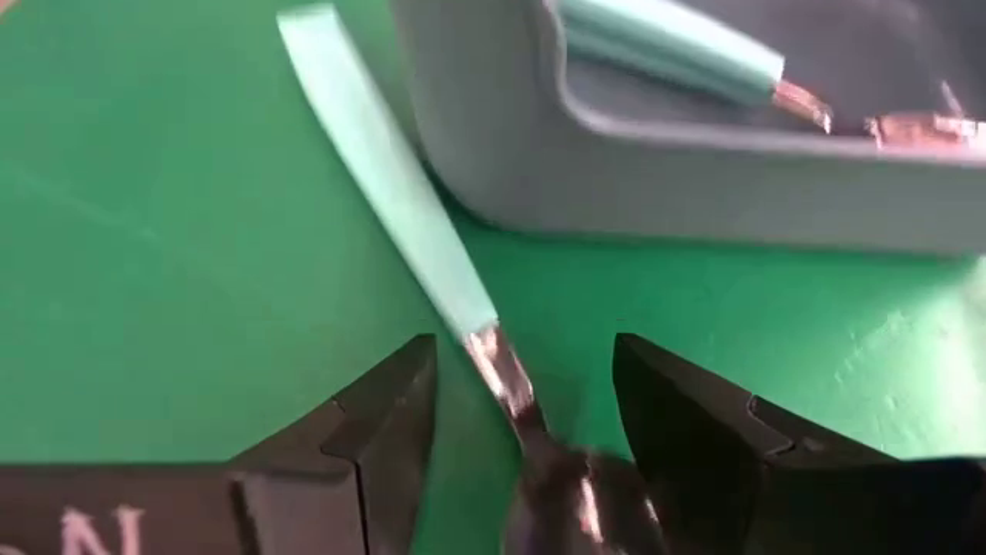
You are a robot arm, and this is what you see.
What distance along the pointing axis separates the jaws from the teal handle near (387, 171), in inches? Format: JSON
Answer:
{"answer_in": 1.0}
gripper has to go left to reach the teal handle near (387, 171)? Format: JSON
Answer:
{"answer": true}
